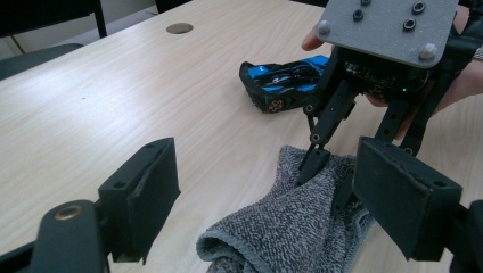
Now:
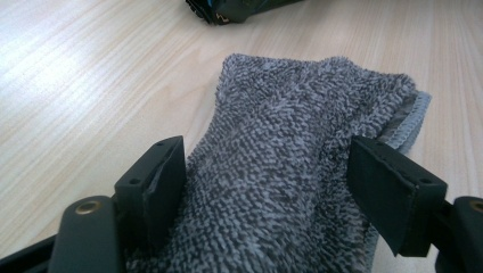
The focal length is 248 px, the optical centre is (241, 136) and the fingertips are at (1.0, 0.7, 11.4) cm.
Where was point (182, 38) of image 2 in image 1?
[244, 119]
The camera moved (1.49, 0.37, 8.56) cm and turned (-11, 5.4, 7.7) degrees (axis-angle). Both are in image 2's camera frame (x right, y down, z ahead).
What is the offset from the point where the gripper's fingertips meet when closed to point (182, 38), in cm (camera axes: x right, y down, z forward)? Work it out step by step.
In image 1: (244, 119)
Lens distortion: small
With the camera's turn undone = (244, 119) rotated by (11, -5.4, -7.7) degrees = (215, 71)
Shift in x = 215 - 182 = 33 px
Pixels from centre = 215 - 241 = -26 px
Depth = (focal length · move right - pixels from centre · move ahead) / shift = (248 · 1.49 - (-26) · 8.56) / 33 = (369.52 - (-222.56)) / 33 = 592.08 / 33 = 17.9 cm
Right of the camera = (x - centre x) · depth / focal length = (182 - 241) · 17.9 / 248 = -4.3 cm
Down from the camera = (y - centre y) · depth / focal length = (38 - 136) · 17.9 / 248 = -7.1 cm
From the fingertips = (right, down, depth) - fingertips = (-4.3, -7.1, 17.9) - (1.0, 0.7, 11.4) = (-5.3, -7.8, 6.5) cm
Between the fingers? no
